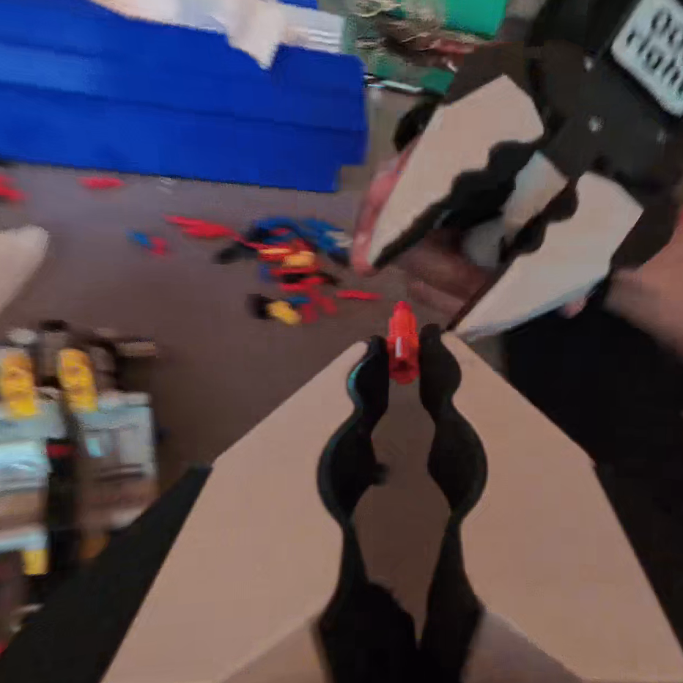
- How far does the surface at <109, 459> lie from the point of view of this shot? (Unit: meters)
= 0.218
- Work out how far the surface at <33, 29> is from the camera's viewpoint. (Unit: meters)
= 0.403
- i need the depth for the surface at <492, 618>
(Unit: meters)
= 0.065
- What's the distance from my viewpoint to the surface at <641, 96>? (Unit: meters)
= 0.241
